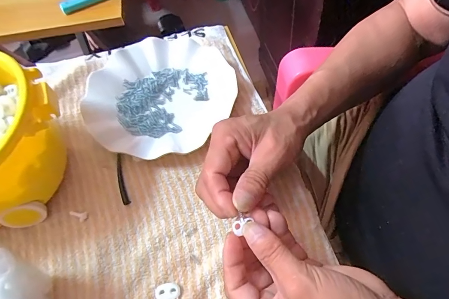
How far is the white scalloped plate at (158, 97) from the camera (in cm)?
38.9
